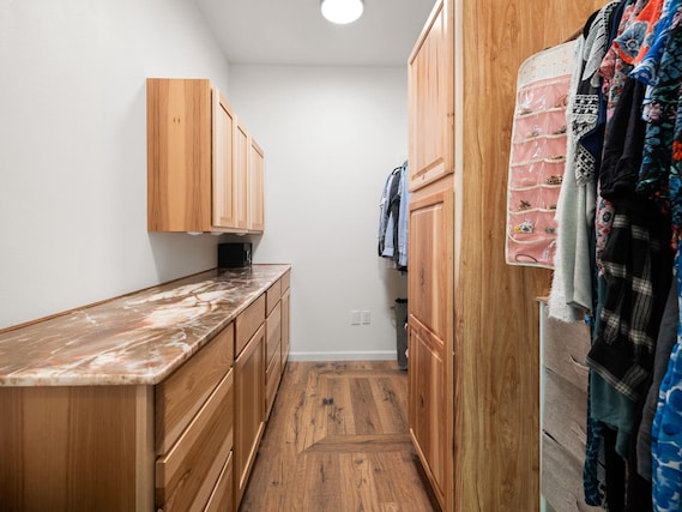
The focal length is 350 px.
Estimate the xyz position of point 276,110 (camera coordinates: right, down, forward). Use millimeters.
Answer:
(-633, -1418, 3412)

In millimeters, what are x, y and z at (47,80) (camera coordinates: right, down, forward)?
(-983, -586, 1157)

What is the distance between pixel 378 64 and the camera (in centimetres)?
338

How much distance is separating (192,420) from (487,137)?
1335mm

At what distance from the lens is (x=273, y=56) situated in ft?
10.6

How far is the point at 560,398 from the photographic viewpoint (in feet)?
3.69

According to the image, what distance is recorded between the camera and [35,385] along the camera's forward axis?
0.69 meters

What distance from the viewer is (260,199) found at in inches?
124

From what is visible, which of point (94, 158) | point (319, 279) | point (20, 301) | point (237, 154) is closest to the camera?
point (20, 301)

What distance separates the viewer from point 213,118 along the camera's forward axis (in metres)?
1.83

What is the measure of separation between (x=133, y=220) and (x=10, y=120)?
68 cm

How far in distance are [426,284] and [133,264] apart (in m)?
1.41

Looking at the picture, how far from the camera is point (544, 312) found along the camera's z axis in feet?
4.05

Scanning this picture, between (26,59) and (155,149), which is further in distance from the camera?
(155,149)

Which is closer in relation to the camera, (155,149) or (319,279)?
(155,149)

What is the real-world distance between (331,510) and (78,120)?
190 cm

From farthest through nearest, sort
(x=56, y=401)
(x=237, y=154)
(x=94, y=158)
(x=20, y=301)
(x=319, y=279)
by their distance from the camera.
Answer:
(x=319, y=279) > (x=237, y=154) > (x=94, y=158) > (x=20, y=301) > (x=56, y=401)

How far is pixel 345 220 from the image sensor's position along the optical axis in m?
3.45

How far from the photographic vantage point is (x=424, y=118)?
5.53 ft

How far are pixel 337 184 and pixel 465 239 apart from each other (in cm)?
228

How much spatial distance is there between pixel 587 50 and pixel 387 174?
2.63 metres

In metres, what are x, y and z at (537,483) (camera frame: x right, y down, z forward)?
(0.73, 0.85, 1.32)

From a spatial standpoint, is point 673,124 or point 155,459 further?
point 155,459
